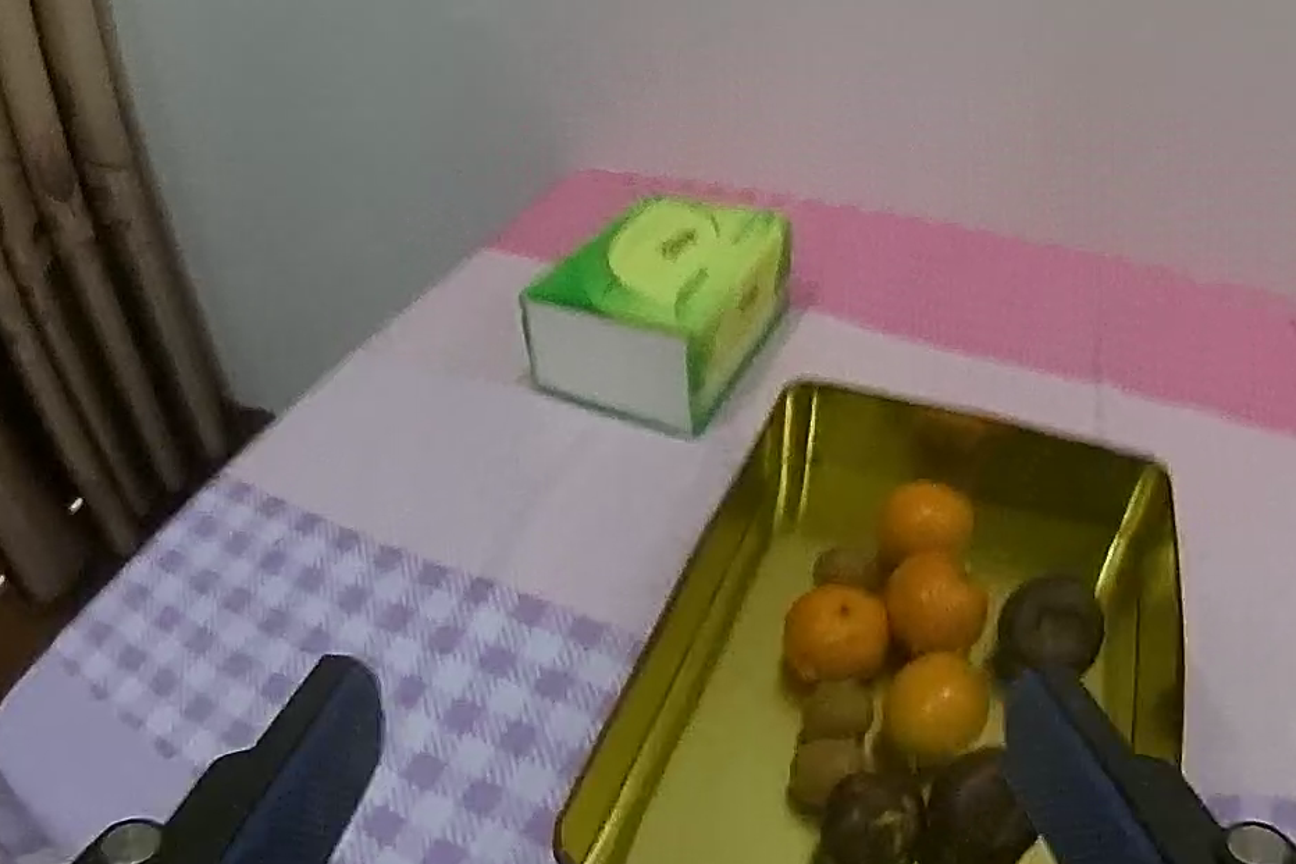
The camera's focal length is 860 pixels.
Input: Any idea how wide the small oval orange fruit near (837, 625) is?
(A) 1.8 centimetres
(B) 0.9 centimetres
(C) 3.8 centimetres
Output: C
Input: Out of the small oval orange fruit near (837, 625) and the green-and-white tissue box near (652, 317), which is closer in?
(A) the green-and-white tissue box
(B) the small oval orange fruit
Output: B
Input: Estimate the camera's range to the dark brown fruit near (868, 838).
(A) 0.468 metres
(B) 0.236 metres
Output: B
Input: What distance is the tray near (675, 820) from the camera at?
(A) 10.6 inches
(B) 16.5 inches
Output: A
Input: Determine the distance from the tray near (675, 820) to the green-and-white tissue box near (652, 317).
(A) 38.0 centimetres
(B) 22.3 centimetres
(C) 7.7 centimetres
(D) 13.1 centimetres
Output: B
